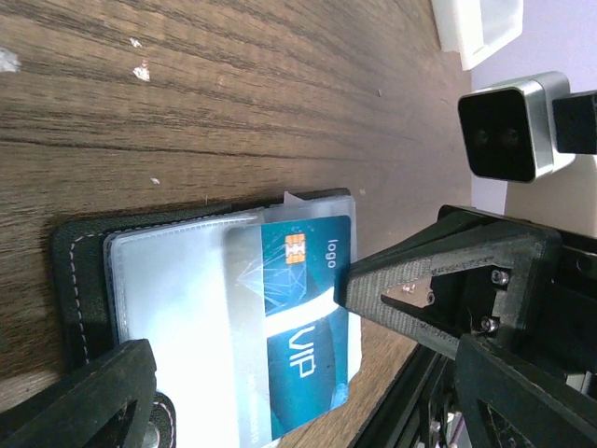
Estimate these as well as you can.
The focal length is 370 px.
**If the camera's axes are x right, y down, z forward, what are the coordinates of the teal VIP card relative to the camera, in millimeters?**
(-6, 15, 135)

